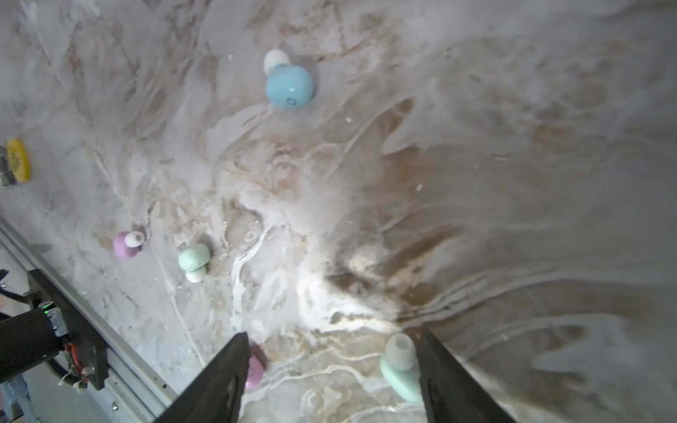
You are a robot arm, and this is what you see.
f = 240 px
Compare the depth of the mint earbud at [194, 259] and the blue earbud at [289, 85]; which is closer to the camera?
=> the blue earbud
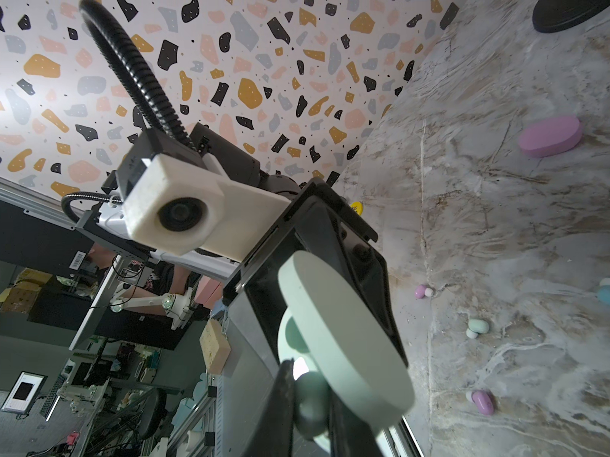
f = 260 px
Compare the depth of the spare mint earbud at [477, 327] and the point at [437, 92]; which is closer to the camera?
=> the spare mint earbud at [477, 327]
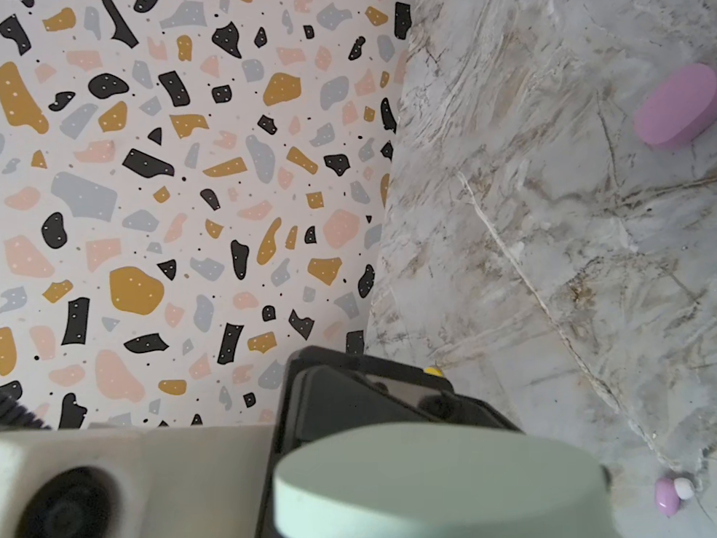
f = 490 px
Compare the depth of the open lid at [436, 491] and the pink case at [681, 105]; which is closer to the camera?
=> the open lid
